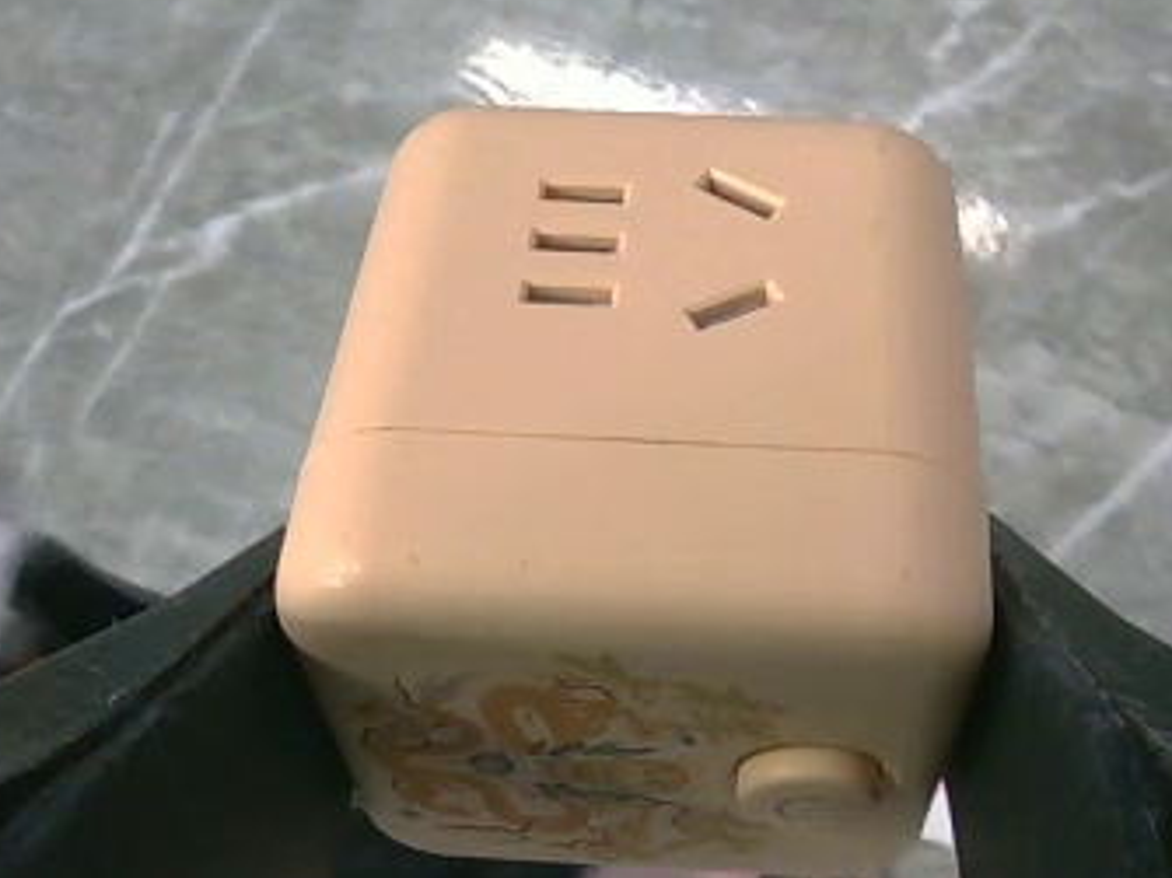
need width of the white adapter at (x=638, y=571)
(1) 5.6 centimeters
(2) 3.1 centimeters
(3) 1.7 centimeters
1

